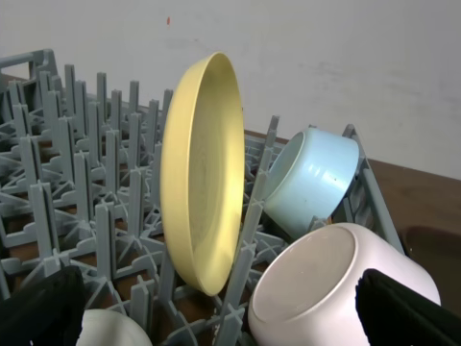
the yellow plate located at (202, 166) forward separation from the jaw tips along the gripper's pointing direction: 17.0 cm
the light blue bowl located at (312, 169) left/right from fingers: 8.1 cm right
gripper advance to level with the light blue bowl: 18.2 cm
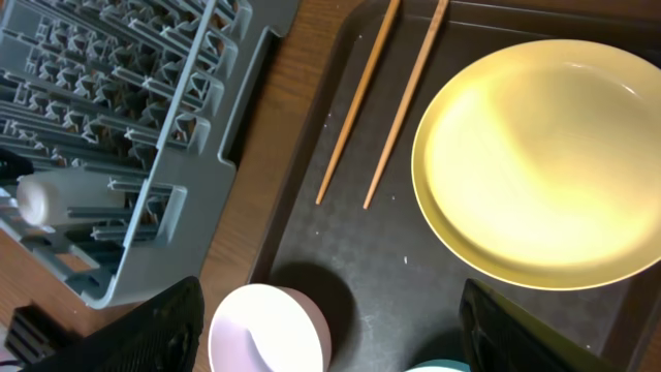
the yellow plate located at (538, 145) forward separation from the jaw tips along the gripper's pointing direction: 17.9 cm
the yellow plate left/right from fingers: 16.4 cm right
